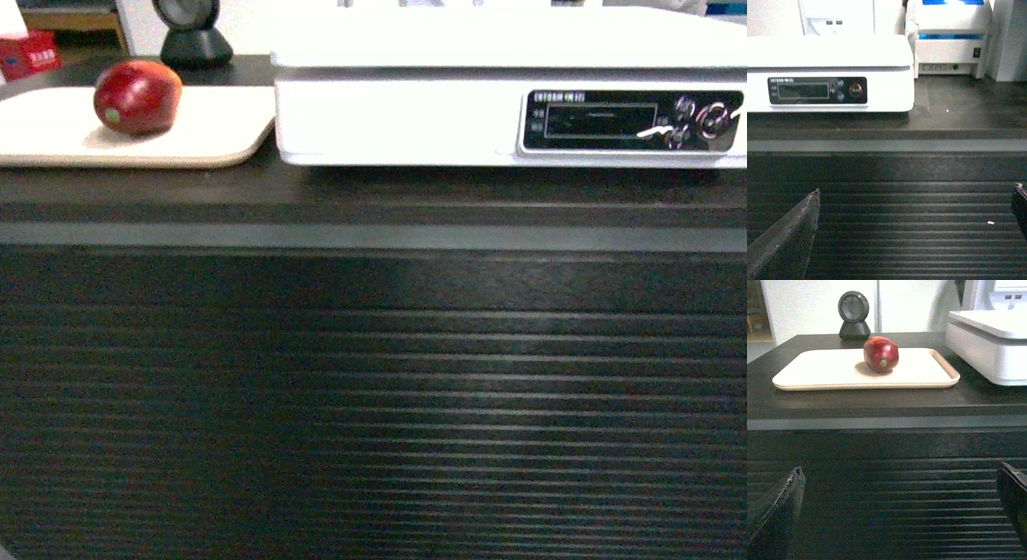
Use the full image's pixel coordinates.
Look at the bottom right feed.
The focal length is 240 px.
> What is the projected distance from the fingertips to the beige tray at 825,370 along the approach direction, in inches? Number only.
14.7
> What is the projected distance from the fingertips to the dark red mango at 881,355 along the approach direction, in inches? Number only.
12.9
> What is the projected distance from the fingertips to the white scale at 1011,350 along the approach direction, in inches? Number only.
9.3
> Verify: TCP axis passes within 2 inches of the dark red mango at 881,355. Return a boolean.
true
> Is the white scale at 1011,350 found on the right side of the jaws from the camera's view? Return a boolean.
true
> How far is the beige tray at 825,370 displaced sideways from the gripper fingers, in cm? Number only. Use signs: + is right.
-10.8
